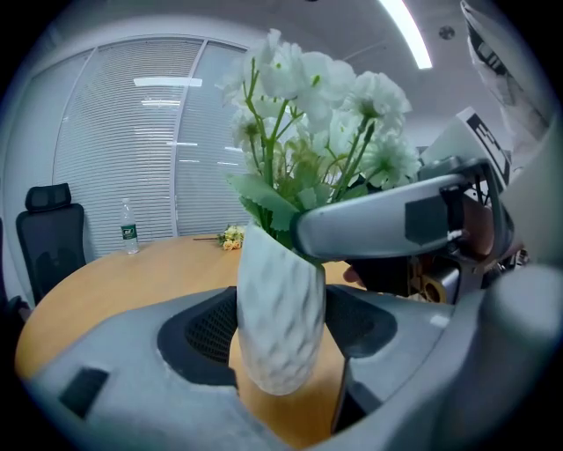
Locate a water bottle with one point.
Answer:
(128, 233)

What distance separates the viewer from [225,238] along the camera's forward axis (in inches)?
21.85

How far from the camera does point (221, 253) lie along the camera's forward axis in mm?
492

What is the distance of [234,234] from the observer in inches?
22.40

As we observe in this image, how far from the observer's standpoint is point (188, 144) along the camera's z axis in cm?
68.5

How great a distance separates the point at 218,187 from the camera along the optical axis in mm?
852

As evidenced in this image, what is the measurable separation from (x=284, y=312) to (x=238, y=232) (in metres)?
0.557

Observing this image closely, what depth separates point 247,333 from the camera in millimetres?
68

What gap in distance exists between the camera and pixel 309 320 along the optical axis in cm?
6.8

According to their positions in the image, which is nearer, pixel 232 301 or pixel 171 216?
pixel 232 301

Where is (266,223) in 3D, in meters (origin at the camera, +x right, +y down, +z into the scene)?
(-0.009, 0.000, 0.076)

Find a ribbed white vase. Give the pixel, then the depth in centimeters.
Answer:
(280, 316), 6.4 centimeters

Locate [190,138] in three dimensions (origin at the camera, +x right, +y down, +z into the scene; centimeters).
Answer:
(-60.3, -56.1, 68.3)

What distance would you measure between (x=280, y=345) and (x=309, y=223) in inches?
2.94

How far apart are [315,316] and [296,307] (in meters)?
0.016

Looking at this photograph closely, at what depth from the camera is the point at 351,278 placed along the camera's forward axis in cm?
10.3

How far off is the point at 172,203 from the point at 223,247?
51.7cm

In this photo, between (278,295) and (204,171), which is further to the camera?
(204,171)
